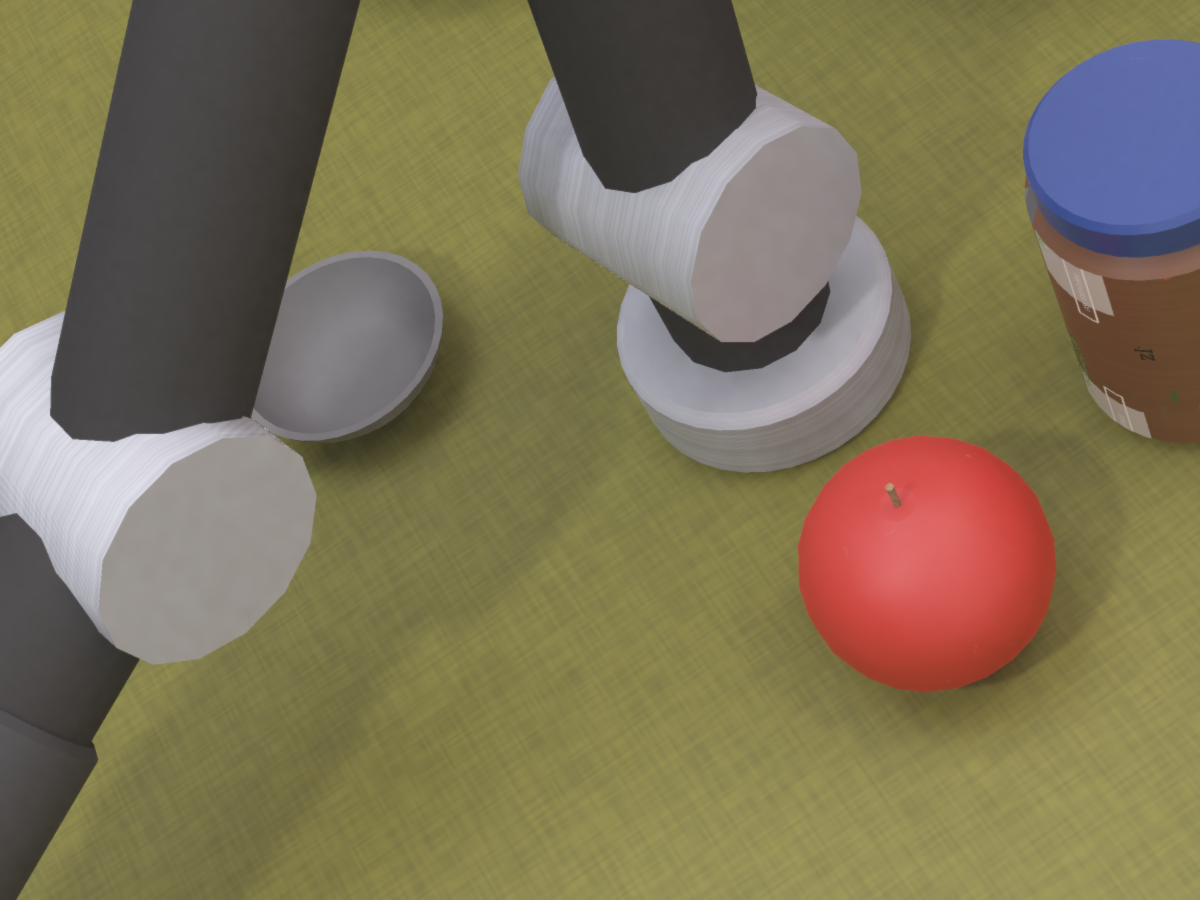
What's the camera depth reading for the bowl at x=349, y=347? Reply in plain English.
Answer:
The depth of the bowl at x=349, y=347 is 94.1 centimetres.
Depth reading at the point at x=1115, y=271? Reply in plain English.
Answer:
The photo places the point at x=1115, y=271 at a depth of 73.1 centimetres.
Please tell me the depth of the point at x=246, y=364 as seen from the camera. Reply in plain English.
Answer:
The photo places the point at x=246, y=364 at a depth of 69.4 centimetres.
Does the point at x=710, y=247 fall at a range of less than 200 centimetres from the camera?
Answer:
Yes
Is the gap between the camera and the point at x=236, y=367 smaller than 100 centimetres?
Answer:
Yes
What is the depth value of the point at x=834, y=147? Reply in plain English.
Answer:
Looking through the camera, the point at x=834, y=147 is about 77.3 centimetres away.
